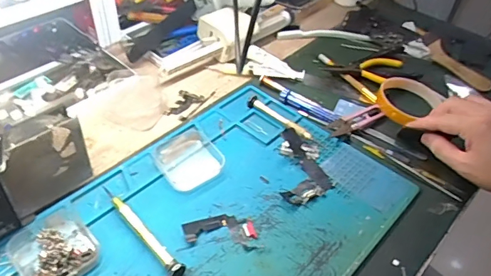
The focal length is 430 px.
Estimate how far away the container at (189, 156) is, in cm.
47.0
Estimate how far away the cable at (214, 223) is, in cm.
40.8
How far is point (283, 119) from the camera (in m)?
0.508
